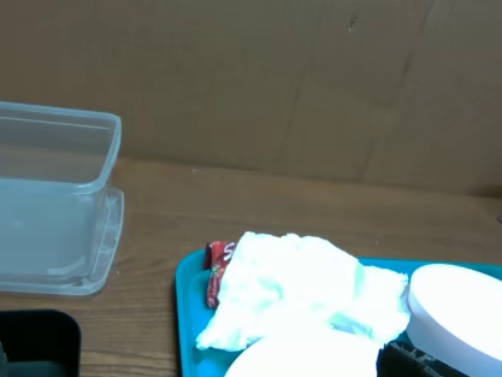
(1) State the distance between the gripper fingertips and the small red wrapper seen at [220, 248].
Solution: Around 25.6cm, I'd say.
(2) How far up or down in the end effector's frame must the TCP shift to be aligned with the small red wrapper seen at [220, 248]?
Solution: It's 10.6cm down.
